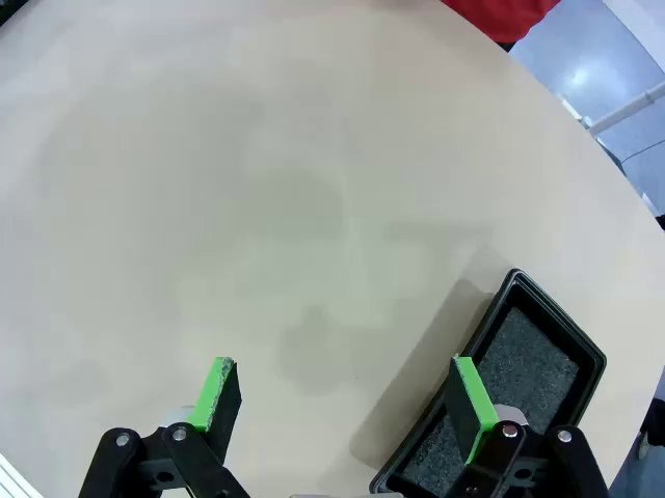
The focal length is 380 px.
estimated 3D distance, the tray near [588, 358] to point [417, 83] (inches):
11
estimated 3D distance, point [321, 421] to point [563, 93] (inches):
62
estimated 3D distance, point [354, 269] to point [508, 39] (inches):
18
